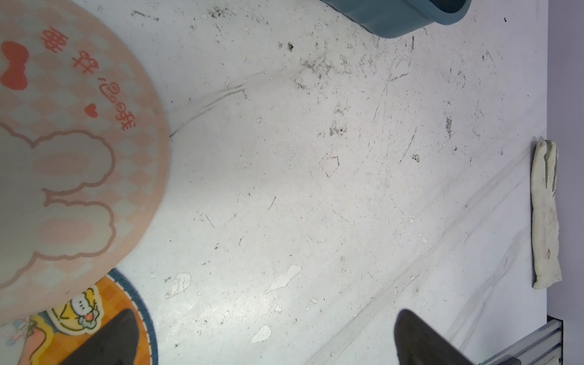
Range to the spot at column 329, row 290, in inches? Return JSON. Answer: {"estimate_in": 10.1}
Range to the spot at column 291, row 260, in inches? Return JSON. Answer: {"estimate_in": 9.2}
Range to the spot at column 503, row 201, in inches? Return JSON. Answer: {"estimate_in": 17.8}
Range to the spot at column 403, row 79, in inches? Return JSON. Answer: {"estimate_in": 12.5}
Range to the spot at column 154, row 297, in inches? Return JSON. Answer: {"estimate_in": 6.8}
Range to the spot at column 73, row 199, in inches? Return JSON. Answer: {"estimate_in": 5.8}
